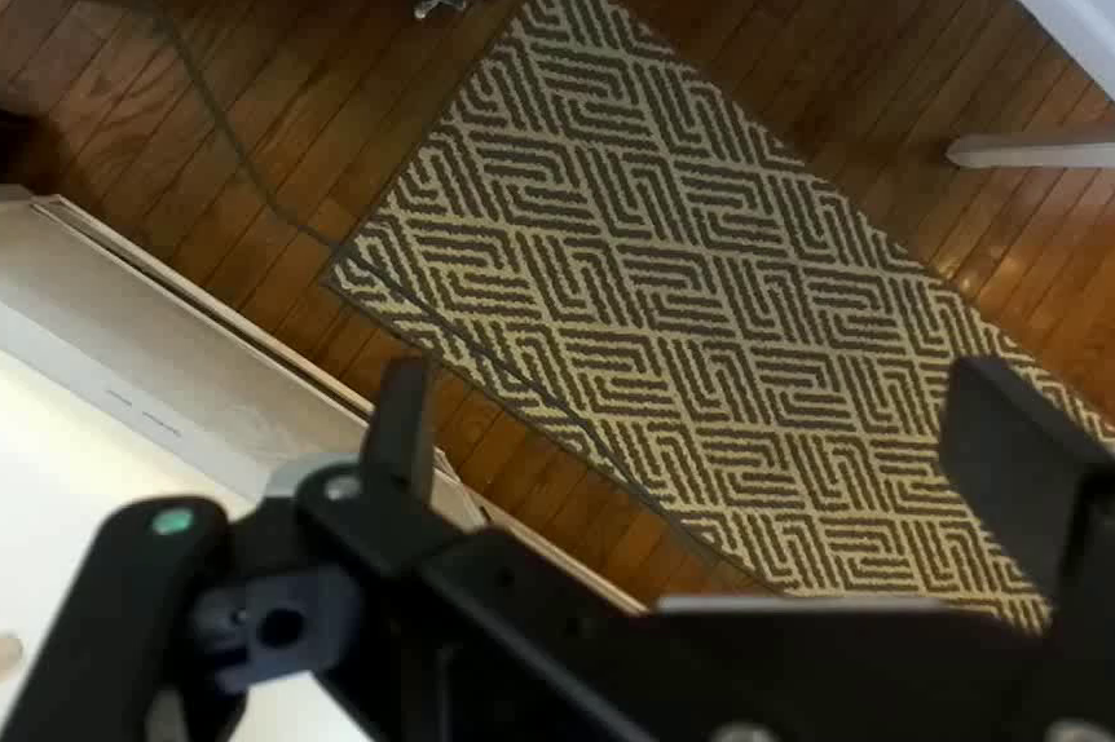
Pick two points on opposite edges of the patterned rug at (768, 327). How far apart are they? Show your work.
True size ≈ 56.7 cm
Edges: (646, 496), (855, 209)
Apparent size = √((855 - 646)² + (496 - 209)²) = 355 px
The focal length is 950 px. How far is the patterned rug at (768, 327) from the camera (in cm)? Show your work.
Depth = focal length × true size / apparent size = 950 × 56.7 / 355 = 151.7 cm
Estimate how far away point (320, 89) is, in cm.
132.5
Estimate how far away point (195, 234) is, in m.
1.306
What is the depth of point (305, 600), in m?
0.113
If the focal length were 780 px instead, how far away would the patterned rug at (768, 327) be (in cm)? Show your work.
Depth = focal length × true size / apparent size = 780 × 56.7 / 355 = 124.6 cm
